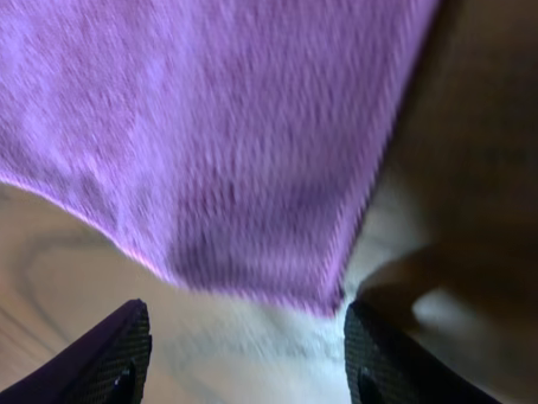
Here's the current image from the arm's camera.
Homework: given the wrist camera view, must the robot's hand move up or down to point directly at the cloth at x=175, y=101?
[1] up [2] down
1
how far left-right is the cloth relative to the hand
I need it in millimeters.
19 millimetres to the left
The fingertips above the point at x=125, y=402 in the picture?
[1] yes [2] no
1
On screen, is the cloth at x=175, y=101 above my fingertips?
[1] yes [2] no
1
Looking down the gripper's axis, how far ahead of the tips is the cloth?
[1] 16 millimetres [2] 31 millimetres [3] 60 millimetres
2
